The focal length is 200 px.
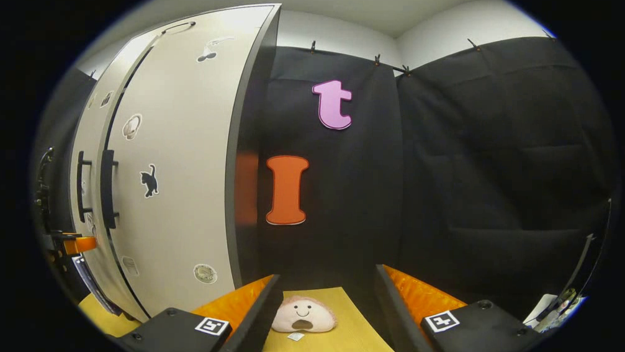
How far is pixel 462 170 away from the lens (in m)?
0.666

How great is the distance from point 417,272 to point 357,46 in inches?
69.34

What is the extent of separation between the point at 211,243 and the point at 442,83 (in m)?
1.177

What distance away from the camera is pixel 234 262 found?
31.1cm

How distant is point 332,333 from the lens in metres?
0.450

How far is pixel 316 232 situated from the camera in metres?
0.834

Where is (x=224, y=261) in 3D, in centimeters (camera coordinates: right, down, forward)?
(-16.2, 17.2, 30.3)

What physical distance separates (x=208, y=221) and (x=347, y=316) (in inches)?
25.41

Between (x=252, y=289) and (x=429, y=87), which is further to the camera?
(x=429, y=87)

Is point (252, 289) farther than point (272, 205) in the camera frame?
No

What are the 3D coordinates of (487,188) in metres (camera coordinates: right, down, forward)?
(0.677, 0.039, 0.546)

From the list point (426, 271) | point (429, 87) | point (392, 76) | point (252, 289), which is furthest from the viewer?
point (392, 76)

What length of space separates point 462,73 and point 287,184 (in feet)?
3.454

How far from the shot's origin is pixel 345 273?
0.826 m

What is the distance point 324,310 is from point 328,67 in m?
1.235

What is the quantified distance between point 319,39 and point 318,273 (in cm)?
163.8

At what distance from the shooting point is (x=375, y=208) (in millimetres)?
875

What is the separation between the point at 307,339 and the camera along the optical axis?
420 mm

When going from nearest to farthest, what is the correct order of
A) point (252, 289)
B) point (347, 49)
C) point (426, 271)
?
point (252, 289), point (426, 271), point (347, 49)

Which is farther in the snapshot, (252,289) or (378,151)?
(378,151)

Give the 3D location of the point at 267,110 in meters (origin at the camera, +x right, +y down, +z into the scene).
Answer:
(-0.208, -0.346, 0.855)

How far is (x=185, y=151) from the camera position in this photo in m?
0.285

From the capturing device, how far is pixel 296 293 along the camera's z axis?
0.738 metres
